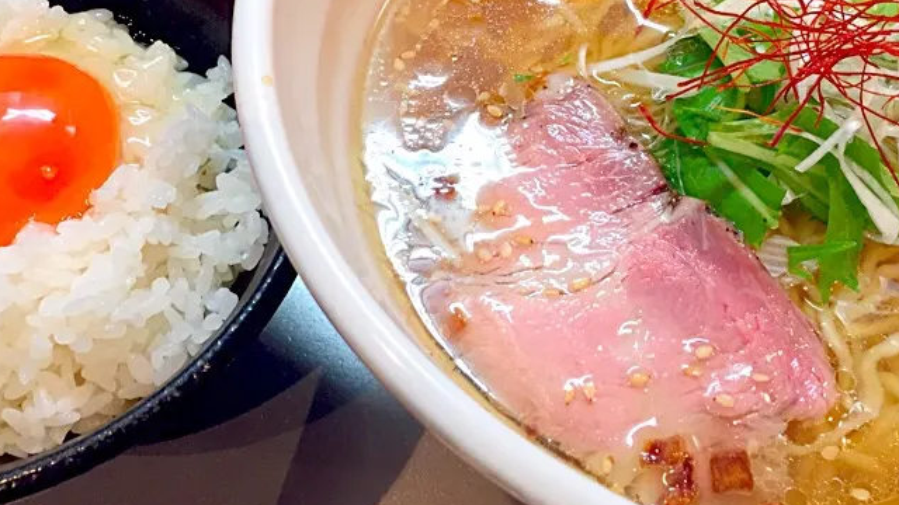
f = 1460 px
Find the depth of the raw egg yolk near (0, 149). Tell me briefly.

The raw egg yolk near (0, 149) sits about 10.9 inches away.

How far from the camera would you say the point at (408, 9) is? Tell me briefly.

Roughly 10.8 inches.

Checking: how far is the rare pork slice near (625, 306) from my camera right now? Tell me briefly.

Roughly 9.6 inches from the viewpoint.

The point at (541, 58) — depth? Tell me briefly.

11.0 inches from the camera.

